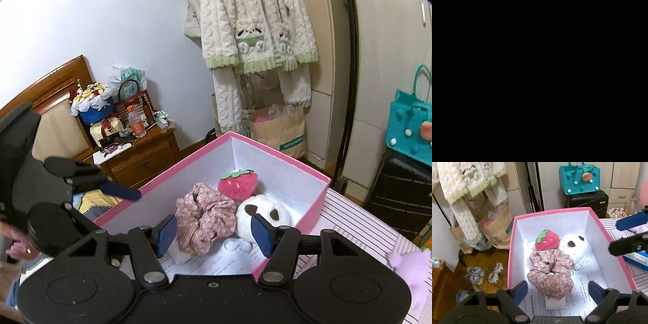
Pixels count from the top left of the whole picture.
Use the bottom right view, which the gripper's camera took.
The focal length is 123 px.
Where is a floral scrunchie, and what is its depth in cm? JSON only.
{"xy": [551, 274], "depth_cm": 24.9}
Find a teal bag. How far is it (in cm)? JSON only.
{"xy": [580, 180], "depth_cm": 75.1}
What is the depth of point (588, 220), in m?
0.322
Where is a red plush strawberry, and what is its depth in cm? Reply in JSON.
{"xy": [547, 240], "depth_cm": 27.8}
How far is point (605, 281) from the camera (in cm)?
27.6
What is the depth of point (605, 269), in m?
0.271
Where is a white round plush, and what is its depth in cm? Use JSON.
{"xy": [574, 247], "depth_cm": 27.9}
